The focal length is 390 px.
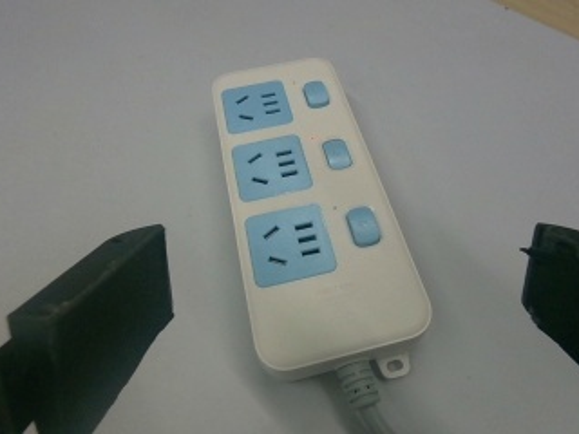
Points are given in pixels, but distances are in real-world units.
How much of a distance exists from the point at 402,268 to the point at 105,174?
6.86 inches

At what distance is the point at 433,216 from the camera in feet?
0.665

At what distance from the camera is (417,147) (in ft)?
0.744

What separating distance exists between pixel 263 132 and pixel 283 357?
0.110 metres

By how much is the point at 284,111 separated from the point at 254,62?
0.287 ft

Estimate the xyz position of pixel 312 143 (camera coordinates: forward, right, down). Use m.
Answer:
(0.195, 0.012, -0.036)

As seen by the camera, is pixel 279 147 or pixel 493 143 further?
pixel 493 143

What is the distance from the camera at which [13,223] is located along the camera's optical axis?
21.9 cm

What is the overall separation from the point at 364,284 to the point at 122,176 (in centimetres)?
15.4

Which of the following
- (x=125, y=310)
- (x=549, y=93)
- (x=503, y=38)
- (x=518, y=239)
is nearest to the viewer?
(x=125, y=310)

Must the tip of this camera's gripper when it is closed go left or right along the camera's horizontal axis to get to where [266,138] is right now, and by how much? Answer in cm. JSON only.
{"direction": "left", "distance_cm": 2.6}

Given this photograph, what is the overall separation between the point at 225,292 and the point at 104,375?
4.65 inches

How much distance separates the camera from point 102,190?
0.226 m

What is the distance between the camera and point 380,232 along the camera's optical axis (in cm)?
16.7

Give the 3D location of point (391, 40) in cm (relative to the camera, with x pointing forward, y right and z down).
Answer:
(27.7, 7.4, -12.7)

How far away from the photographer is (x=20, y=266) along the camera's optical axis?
0.673ft

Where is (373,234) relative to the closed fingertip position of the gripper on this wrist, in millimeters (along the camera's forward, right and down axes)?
(53, 20, 1)

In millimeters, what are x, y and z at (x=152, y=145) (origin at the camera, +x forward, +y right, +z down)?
(241, -81, -43)

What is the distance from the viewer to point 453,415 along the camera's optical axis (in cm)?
15.6

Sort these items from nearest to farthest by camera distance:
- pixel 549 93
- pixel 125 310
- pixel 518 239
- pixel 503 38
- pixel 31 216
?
pixel 125 310 < pixel 518 239 < pixel 31 216 < pixel 549 93 < pixel 503 38

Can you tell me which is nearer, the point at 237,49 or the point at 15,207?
the point at 15,207

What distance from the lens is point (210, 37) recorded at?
0.291 metres

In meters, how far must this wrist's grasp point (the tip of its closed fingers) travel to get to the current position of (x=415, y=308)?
0.059

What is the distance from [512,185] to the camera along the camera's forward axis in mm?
209

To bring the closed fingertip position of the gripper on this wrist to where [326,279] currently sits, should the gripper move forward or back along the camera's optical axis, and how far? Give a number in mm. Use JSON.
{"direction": "forward", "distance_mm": 47}

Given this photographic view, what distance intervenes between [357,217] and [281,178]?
4.1 centimetres

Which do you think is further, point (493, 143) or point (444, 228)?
point (493, 143)
